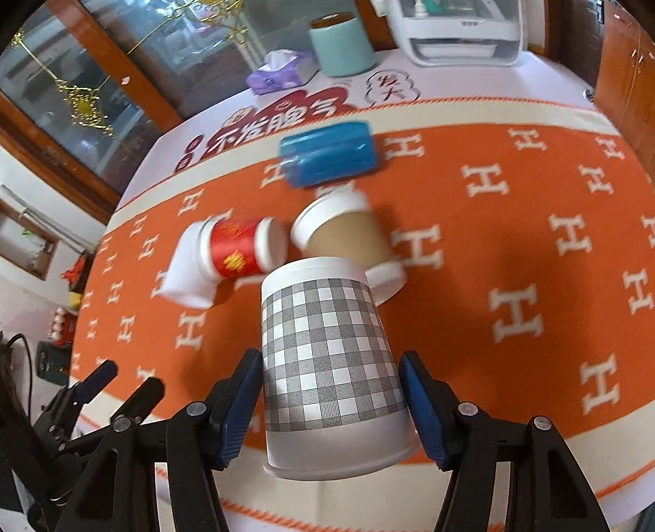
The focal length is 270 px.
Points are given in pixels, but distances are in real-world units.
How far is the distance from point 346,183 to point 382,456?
0.935 feet

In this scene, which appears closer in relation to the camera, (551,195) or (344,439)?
(344,439)

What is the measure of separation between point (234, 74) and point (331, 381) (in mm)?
825

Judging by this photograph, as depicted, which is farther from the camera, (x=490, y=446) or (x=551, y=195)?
(x=551, y=195)

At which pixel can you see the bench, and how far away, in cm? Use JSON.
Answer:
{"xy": [517, 234], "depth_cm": 21.4}

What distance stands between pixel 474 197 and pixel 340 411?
254 mm

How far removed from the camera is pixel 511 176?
24.1 cm

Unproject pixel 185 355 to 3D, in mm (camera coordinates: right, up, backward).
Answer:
(-171, -104, -280)

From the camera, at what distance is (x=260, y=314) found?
0.882 ft

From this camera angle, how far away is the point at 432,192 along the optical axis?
0.27 metres

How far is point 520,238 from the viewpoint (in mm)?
212

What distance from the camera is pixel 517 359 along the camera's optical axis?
0.17 metres

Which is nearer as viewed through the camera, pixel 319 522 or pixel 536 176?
pixel 319 522

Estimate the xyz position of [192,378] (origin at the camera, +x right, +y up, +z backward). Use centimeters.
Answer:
(-15.6, -12.5, -26.3)

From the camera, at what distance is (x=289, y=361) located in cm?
9.4

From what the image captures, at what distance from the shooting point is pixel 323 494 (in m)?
0.17

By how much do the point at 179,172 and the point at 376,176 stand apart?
1.404 ft

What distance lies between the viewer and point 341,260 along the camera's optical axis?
123 millimetres
